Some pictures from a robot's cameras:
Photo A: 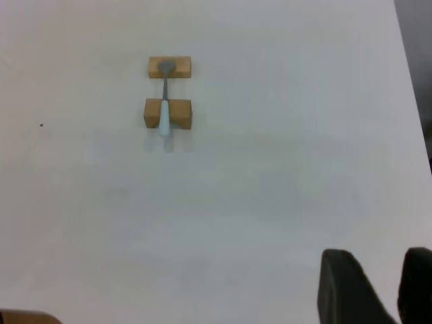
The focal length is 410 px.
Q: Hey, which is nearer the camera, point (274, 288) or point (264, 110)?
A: Point (274, 288).
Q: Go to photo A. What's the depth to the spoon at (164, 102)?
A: 53 cm.
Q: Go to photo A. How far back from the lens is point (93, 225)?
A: 49 cm.
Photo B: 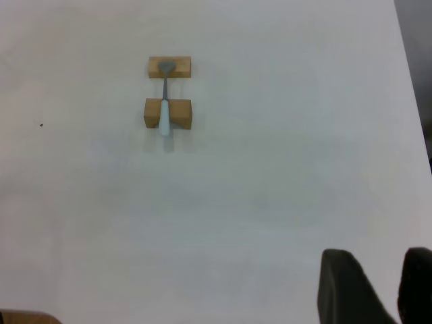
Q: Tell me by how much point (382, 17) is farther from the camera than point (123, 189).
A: 14 cm.
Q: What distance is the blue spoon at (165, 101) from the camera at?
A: 53 cm.
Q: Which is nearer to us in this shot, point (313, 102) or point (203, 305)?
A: Point (203, 305).
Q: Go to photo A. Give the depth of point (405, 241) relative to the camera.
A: 48 cm.
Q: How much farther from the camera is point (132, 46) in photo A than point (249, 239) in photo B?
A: 15 cm.
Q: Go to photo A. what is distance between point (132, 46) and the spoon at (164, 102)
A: 15 cm.
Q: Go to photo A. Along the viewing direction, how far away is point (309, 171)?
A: 52 cm.
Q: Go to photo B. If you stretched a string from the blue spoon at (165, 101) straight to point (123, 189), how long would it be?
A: 12 cm.
